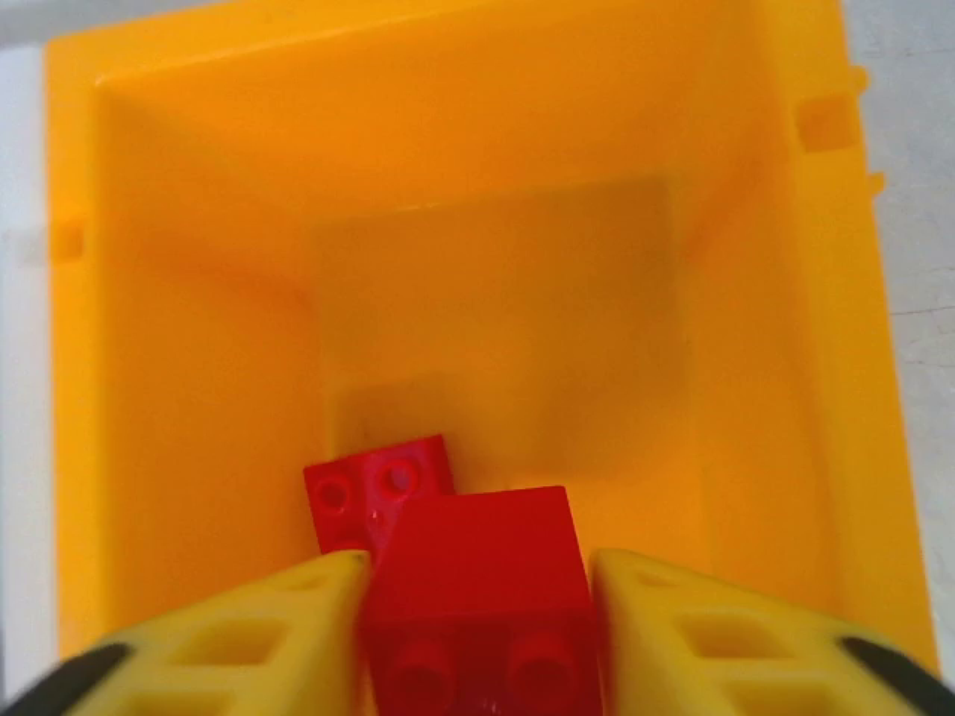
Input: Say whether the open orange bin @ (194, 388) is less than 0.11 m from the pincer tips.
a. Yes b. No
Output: a. Yes
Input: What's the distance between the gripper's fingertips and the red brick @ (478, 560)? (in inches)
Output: 0.3 in.
